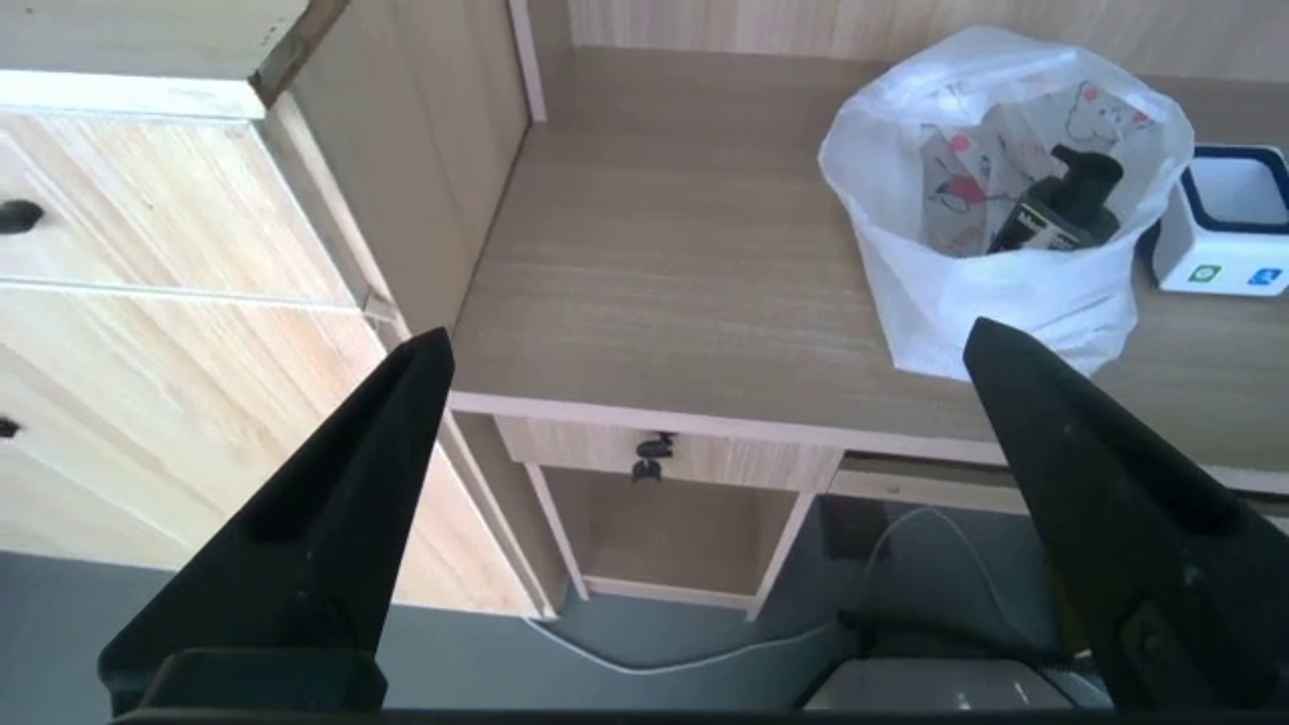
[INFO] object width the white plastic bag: 24 centimetres
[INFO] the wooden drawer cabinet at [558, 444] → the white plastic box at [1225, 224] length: 54 centimetres
